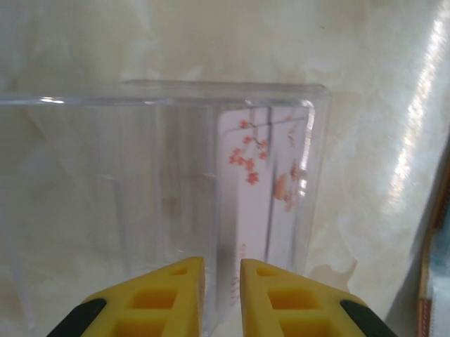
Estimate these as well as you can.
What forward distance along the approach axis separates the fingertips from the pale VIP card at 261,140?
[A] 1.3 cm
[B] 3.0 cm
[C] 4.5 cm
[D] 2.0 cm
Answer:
[B]
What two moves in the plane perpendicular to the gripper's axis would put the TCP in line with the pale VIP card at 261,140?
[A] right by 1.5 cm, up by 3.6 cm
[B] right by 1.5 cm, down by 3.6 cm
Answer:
[A]
